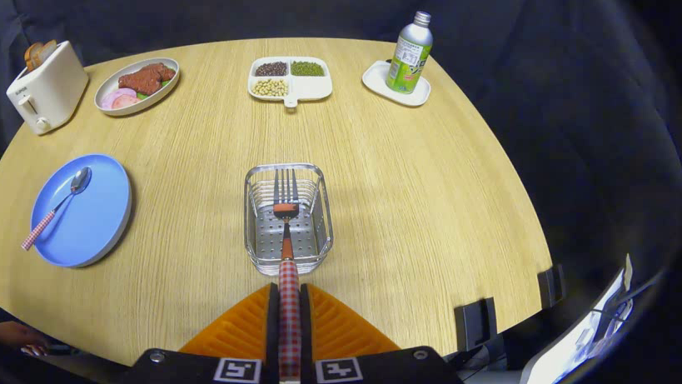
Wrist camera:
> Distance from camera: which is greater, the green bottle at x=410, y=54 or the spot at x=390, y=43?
spot at x=390, y=43
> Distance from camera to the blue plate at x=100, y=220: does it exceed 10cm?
Yes.
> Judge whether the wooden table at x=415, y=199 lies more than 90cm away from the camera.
No.
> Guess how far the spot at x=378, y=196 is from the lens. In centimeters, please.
37.3
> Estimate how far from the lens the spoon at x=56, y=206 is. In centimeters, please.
25.3
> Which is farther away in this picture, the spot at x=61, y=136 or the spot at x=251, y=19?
spot at x=251, y=19
